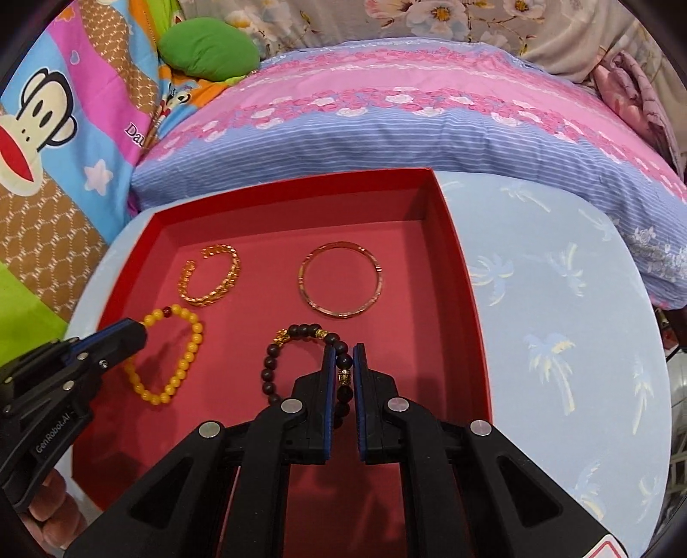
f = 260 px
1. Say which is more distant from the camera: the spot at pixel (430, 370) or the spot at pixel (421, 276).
the spot at pixel (421, 276)
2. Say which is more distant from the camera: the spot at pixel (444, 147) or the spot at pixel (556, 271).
the spot at pixel (444, 147)
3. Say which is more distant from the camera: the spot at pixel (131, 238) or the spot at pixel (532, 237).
the spot at pixel (131, 238)
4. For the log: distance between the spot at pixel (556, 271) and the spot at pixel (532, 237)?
about 35 mm
